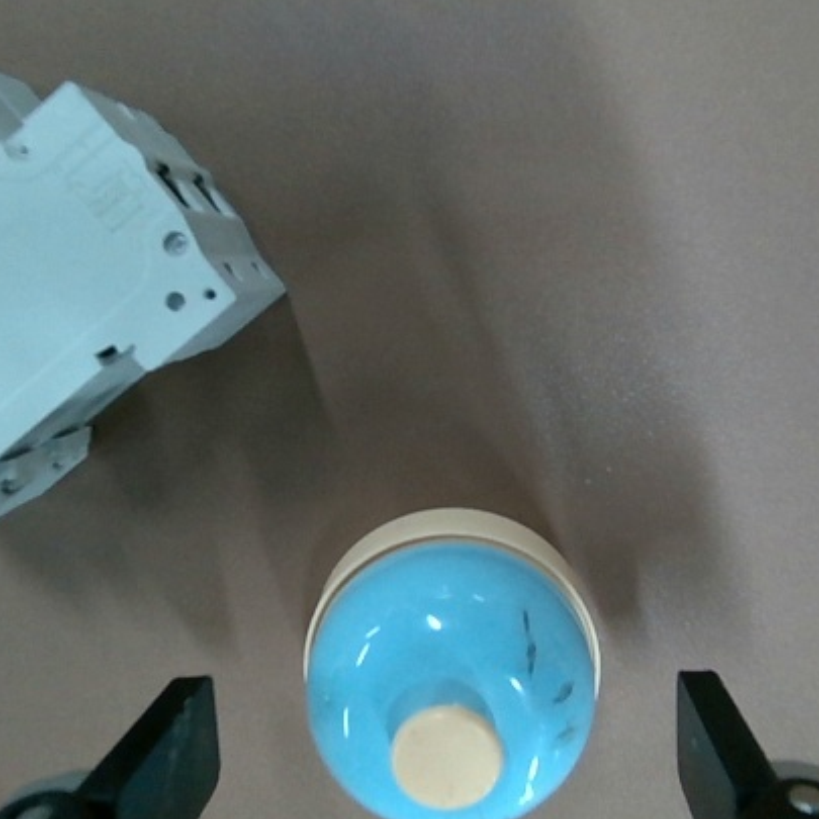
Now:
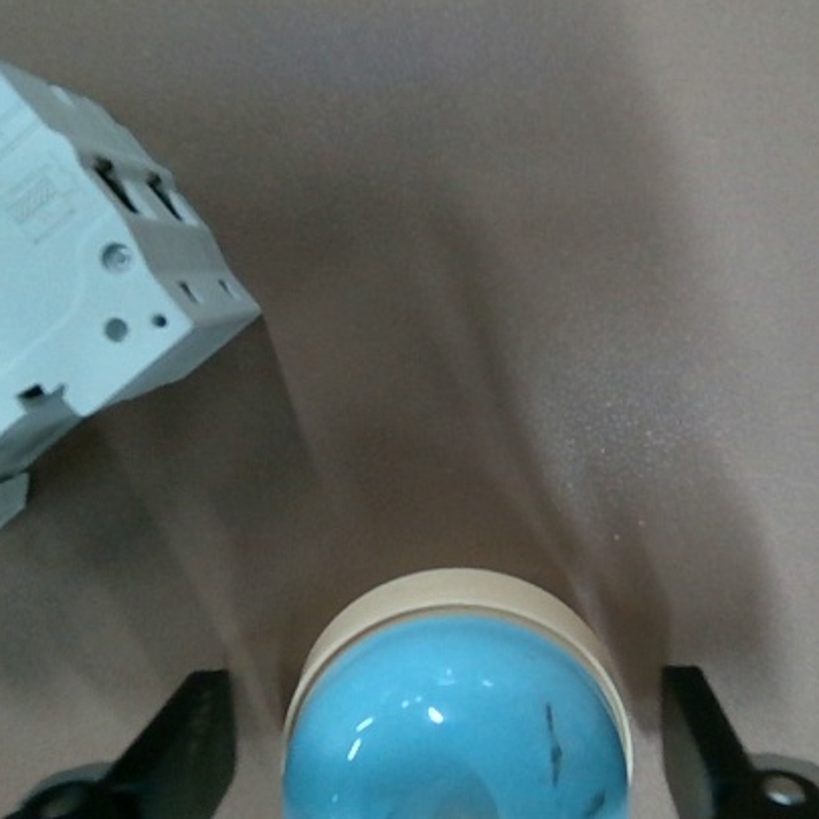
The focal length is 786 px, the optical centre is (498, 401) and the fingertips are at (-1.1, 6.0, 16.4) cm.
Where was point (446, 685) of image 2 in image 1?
[442, 599]
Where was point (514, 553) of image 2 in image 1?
[500, 493]
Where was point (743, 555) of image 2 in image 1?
[696, 496]
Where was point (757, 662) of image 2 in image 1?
[709, 589]
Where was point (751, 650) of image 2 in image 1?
[703, 578]
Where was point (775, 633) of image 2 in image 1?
[724, 564]
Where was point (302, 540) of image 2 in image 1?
[321, 483]
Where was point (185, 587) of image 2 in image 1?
[221, 524]
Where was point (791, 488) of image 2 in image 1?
[737, 439]
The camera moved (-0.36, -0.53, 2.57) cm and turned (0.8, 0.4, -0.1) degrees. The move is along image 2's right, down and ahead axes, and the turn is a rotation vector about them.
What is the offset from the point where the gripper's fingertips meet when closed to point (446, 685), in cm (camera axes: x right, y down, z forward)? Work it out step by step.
In image 1: (442, 599)
Lens distortion: small
Without the rotation = (442, 599) rotated by (-0.8, -0.4, 0.1) degrees = (436, 611)
Disparity in y = 611 - 685 = -74 px
Pixels from centre = 611 - 401 = 210 px
Depth = (focal length × move down - pixels from centre × move ahead) / disparity = (786 × (-0.53) - 210 × 2.57) / (-74) = (-416.58 - 539.7) / (-74) = -956.28 / (-74) = 12.9 cm
Right of the camera = (x - centre x) × depth / focal length = (446 - 498) × 12.9 / 786 = -0.9 cm
Down from the camera = (y - centre y) × depth / focal length = (685 - 401) × 12.9 / 786 = 4.7 cm
Offset = (right, down, depth) - fingertips = (-0.9, 4.7, 12.9) - (-1.1, 6.0, 16.4) = (0.2, -1.3, -3.5) cm
Between the fingers? maybe
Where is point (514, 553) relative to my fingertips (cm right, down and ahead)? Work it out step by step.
In image 1: (500, 493)
Lens distortion: small
Without the rotation = (500, 493) rotated by (-0.8, -0.4, 0.1) degrees = (494, 504)
Disparity in y = 504 - 553 = -49 px
Pixels from centre = 504 - 401 = 103 px
Depth = (focal length × move down - pixels from centre × move ahead) / disparity = (786 × (-0.53) - 103 × 2.57) / (-49) = (-416.58 - 264.71) / (-49) = -681.29 / (-49) = 13.9 cm
Right of the camera = (x - centre x) × depth / focal length = (514 - 498) × 13.9 / 786 = 0.3 cm
Down from the camera = (y - centre y) × depth / focal length = (553 - 401) × 13.9 / 786 = 2.7 cm
Offset = (right, down, depth) - fingertips = (0.3, 2.7, 13.9) - (-1.1, 6.0, 16.4) = (1.4, -3.3, -2.5) cm
Between the fingers? no
